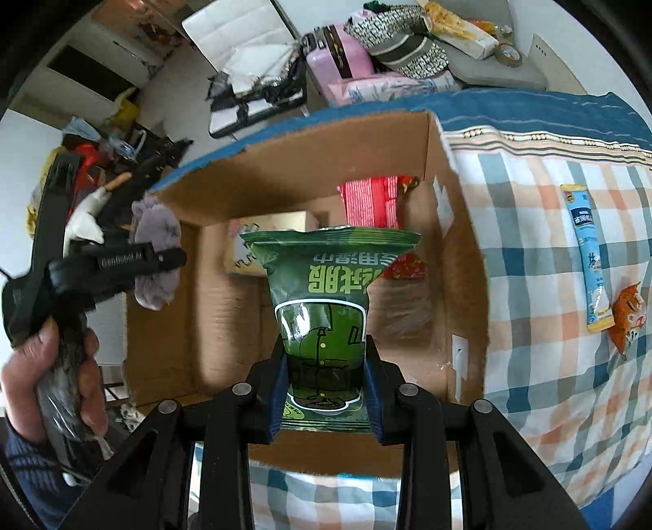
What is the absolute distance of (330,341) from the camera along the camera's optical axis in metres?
0.095

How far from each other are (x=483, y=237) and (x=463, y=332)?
112 mm

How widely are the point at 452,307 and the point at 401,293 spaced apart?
5.8cm

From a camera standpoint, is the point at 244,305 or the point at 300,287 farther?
the point at 244,305

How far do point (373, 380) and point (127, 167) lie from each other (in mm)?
2126

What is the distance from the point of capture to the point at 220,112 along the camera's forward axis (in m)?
0.805

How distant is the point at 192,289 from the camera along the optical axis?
0.321 meters

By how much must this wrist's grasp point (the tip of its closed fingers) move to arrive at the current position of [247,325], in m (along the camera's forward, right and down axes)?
(0.156, -0.091, 0.021)

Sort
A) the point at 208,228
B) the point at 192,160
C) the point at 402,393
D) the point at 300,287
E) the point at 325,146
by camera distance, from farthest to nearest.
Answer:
the point at 192,160
the point at 208,228
the point at 325,146
the point at 300,287
the point at 402,393

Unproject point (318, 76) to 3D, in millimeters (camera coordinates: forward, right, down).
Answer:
(718, -19, -747)

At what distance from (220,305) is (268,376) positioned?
0.246 metres

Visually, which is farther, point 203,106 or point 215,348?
point 203,106

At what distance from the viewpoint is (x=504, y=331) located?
19.5 cm

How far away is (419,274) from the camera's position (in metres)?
0.224

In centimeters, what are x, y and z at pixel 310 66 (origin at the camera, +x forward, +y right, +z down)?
(67.8, -4.8, -76.6)

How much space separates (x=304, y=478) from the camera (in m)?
0.233

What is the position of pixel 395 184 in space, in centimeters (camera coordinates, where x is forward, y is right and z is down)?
(21.5, 6.6, -8.5)

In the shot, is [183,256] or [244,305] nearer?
[183,256]

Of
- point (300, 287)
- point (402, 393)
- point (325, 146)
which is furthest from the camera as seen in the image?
point (325, 146)

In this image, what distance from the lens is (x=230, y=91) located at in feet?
2.508

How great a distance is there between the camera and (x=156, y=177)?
1.389m

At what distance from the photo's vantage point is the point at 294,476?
23.9 cm

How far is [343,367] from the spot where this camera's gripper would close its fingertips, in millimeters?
33

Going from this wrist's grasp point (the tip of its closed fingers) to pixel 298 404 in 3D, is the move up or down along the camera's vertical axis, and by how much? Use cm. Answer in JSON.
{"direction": "down", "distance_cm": 2.0}

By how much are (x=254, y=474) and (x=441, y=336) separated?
299 millimetres

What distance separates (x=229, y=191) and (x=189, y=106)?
226.1 cm

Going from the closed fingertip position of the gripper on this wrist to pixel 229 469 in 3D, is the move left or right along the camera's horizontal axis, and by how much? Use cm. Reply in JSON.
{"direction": "left", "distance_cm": 2.3}
